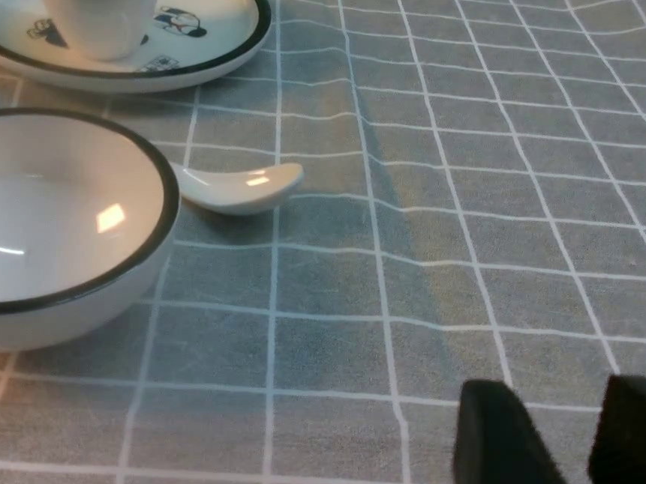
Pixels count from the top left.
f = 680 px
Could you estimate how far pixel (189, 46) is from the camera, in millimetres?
429 millimetres
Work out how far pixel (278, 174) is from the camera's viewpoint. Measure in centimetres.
32.3 centimetres
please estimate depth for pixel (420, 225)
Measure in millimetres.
343 millimetres
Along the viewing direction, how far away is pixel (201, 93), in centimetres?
40.5 centimetres
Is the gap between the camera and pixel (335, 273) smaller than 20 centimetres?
no
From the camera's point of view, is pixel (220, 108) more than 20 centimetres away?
yes
